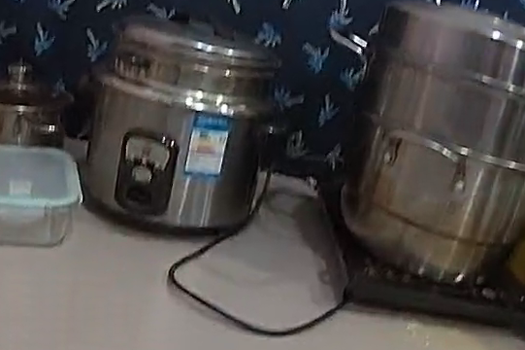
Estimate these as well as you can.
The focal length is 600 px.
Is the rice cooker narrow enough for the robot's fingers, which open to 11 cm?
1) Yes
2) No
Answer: 2
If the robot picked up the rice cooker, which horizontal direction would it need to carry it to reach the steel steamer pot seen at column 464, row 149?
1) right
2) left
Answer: 1
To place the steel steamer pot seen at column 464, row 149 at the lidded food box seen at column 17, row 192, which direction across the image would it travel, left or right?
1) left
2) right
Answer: 1
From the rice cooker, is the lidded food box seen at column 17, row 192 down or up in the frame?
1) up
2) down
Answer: 2
